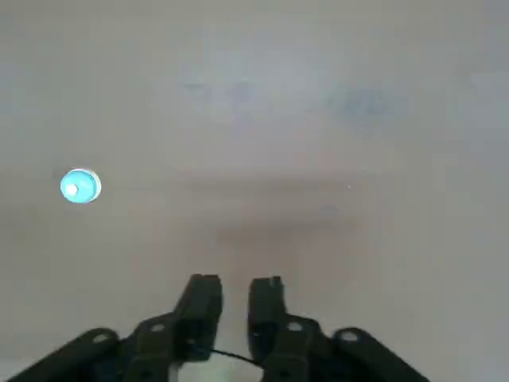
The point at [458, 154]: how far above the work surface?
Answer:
0.0 cm
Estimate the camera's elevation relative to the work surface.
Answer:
55.7 cm
